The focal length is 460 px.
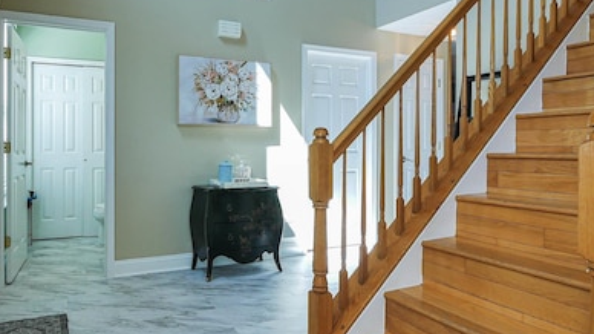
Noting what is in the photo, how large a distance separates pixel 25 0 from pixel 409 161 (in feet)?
12.8

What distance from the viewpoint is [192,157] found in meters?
3.76

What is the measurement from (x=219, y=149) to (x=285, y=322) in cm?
169

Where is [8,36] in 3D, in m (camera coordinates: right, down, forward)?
(-2.16, -0.98, 3.10)

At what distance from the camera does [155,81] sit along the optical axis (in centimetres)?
357

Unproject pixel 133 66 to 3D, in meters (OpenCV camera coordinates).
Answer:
(-1.31, -0.80, 3.47)

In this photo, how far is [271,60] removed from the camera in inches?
162

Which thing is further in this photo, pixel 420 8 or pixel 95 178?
pixel 95 178

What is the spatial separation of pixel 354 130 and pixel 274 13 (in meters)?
2.54

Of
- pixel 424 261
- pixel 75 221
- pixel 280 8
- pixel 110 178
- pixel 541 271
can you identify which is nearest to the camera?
pixel 541 271

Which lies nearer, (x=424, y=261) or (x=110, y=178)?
(x=424, y=261)

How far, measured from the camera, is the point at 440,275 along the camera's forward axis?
7.03 feet

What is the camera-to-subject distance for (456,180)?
236 cm

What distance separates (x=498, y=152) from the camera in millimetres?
2559

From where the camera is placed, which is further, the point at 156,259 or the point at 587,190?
the point at 156,259

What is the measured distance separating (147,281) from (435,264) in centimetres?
216

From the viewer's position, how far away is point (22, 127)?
367 centimetres

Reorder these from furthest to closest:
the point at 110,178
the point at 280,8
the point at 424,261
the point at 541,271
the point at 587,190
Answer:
1. the point at 280,8
2. the point at 110,178
3. the point at 424,261
4. the point at 541,271
5. the point at 587,190

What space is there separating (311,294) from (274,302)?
1.16m

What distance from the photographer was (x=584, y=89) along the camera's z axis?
2587mm

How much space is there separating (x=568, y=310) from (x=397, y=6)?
347 cm

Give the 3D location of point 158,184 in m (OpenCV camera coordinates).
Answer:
(-1.15, 0.14, 3.62)

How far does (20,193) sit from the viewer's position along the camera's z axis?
357 centimetres
